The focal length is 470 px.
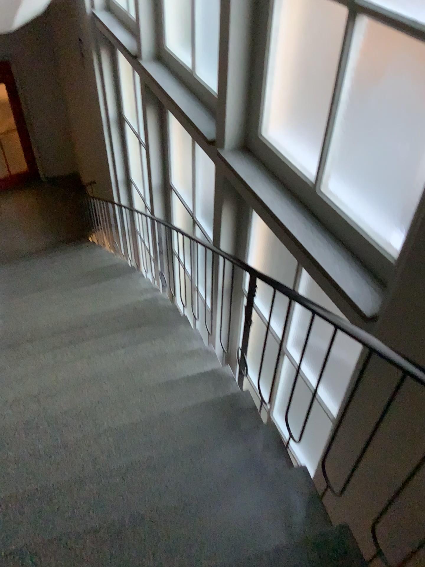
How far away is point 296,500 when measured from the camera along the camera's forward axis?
1918 millimetres

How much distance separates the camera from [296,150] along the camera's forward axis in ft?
8.38

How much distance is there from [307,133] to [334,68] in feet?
1.21

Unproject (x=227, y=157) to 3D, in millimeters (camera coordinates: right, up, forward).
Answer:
(103, 754, 2943)

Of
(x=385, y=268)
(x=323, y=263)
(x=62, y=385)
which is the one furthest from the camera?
(x=62, y=385)

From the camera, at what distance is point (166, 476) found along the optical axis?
7.09ft

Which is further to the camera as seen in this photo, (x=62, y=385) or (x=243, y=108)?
(x=62, y=385)

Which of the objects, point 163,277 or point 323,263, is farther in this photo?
point 163,277

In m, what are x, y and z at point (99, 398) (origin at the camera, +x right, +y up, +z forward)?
(-0.70, -0.76, 2.93)

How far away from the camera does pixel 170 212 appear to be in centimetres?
464

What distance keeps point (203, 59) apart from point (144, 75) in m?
0.77

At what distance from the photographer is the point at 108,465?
2262 mm

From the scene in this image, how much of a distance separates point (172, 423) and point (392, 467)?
1.14 m

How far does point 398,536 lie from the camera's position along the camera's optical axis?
6.65ft

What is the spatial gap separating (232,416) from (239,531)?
0.82 metres

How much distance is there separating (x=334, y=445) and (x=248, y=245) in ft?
4.79

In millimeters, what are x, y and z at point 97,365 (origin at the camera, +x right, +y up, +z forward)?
(-831, -640, 3416)

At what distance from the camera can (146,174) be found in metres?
4.84

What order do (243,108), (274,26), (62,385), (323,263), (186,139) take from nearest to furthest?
1. (323,263)
2. (274,26)
3. (243,108)
4. (62,385)
5. (186,139)

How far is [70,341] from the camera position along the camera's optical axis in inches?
156

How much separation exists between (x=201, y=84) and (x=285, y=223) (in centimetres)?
165

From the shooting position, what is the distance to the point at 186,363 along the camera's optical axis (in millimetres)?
3268
